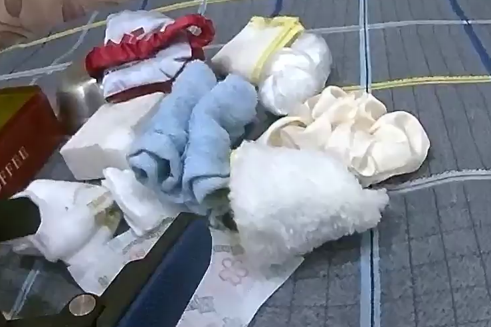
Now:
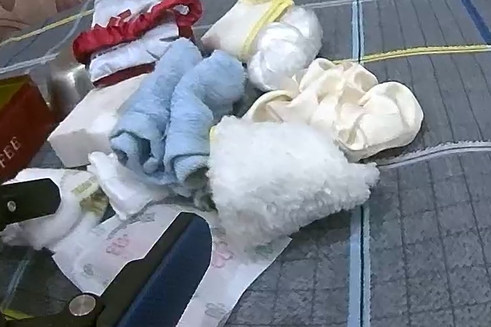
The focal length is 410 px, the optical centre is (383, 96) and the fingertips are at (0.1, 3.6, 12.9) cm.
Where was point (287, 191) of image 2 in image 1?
[305, 214]
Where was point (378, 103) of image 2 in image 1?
[387, 131]
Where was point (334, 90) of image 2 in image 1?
[347, 118]
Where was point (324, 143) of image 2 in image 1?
[339, 169]
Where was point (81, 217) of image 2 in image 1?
[95, 230]
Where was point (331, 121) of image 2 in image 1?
[344, 149]
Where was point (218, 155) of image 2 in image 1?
[239, 179]
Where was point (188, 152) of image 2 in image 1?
[207, 173]
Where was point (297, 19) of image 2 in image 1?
[308, 46]
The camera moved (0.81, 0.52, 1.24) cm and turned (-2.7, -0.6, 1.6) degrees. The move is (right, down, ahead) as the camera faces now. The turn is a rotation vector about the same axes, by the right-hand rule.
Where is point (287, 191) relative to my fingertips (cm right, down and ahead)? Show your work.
Match in image 1: (305, 214)
Lens distortion: small
Without the rotation = (305, 214) rotated by (2.7, 0.6, -1.6) degrees = (313, 195)
Disparity in x = 313 - 287 = 26 px
Pixels from centre = 313 - 383 = -70 px
Depth = (focal length * move right - pixels from centre * move ahead) / disparity = (410 * 0.81 - (-70) * 1.24) / 26 = (332.1 - (-86.8)) / 26 = 418.9 / 26 = 16.1 cm
Right of the camera: about -3.9 cm
Down from the camera: about 3.9 cm
Offset = (right, down, depth) - fingertips = (-3.9, 3.9, 16.1) - (0.1, 3.6, 12.9) = (-4.0, 0.3, 3.2) cm
If I closed now, would that point be between the fingertips? no
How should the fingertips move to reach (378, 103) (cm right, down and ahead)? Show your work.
Match in image 1: (387, 131)
Lens distortion: small
Without the rotation = (387, 131) rotated by (2.7, 0.6, -1.6) degrees = (392, 111)
Disparity in x = 392 - 378 = 14 px
Pixels from centre = 392 - 383 = 9 px
Depth = (focal length * move right - pixels from centre * move ahead) / disparity = (410 * 0.81 - 9 * 1.24) / 14 = (332.1 - 11.16) / 14 = 320.94 / 14 = 22.9 cm
Right of the camera = (x - centre x) * depth / focal length = (378 - 383) * 22.9 / 410 = -0.3 cm
Down from the camera = (y - centre y) * depth / focal length = (103 - 96) * 22.9 / 410 = 0.4 cm
Offset = (right, down, depth) - fingertips = (-0.3, 0.4, 22.9) - (0.1, 3.6, 12.9) = (-0.4, -3.2, 10.0) cm
If I closed now, would that point be between the fingertips? no
